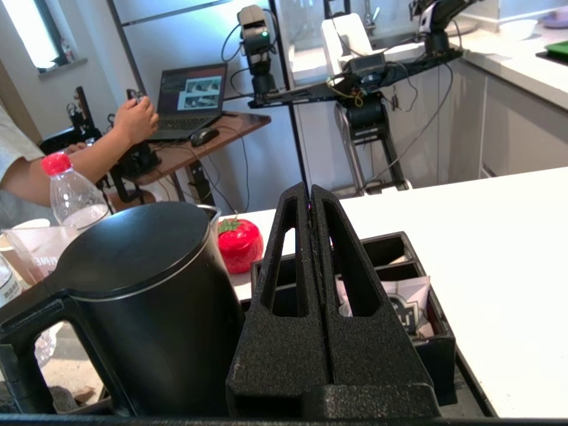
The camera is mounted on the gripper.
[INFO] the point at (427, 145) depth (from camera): 167.2 cm
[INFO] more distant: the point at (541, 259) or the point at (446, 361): the point at (541, 259)
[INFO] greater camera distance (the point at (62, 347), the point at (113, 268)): the point at (62, 347)
